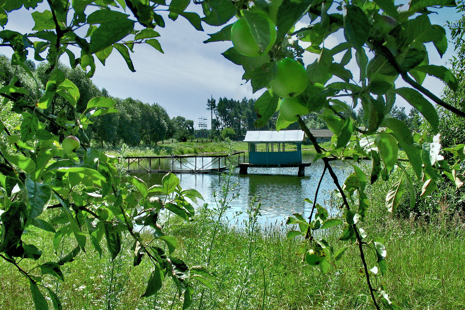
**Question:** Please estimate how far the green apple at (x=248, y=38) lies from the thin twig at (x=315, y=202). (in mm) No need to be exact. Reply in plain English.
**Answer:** Approximately 245 mm.

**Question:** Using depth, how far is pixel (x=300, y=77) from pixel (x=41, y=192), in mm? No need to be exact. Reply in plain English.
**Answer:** roughly 368 mm

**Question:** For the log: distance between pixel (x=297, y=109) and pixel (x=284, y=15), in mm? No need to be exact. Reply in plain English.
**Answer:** That's roughly 120 mm.

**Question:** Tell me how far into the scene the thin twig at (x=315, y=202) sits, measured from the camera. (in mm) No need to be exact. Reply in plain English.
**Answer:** Its depth is about 464 mm.

